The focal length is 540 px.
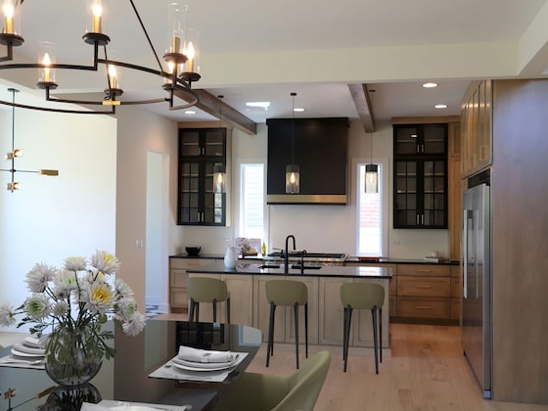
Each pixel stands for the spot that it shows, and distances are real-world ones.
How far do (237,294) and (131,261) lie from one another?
1.59 m

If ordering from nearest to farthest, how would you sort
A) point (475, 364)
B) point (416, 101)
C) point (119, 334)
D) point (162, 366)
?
point (162, 366)
point (119, 334)
point (475, 364)
point (416, 101)

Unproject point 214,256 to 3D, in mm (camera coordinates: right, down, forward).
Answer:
(-879, 763, 7951)

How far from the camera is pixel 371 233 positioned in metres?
7.91

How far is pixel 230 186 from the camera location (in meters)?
8.27

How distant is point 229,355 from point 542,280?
114 inches

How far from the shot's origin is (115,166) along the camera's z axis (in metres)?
6.16

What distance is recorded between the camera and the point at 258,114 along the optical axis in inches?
290

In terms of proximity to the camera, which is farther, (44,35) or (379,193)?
(379,193)

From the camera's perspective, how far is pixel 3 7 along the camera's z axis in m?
1.74

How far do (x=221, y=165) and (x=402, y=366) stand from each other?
10.7 ft

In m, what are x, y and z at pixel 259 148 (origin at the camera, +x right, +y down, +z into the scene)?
(-0.22, -0.88, 8.22)

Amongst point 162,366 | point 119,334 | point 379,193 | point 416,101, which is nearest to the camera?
point 162,366

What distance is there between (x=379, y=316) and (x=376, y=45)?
2.68 m

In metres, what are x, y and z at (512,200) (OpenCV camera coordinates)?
(1.87, -0.04, 4.20)

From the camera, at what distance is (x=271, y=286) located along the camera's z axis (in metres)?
5.14

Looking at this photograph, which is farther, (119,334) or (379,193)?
(379,193)

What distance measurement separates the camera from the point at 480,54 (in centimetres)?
404

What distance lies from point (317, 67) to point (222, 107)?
2350 millimetres

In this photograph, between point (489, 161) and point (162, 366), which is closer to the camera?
point (162, 366)

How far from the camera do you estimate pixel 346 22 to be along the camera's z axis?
3.61 m

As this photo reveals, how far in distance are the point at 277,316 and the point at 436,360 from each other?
1.68 meters

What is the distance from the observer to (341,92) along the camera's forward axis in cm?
590
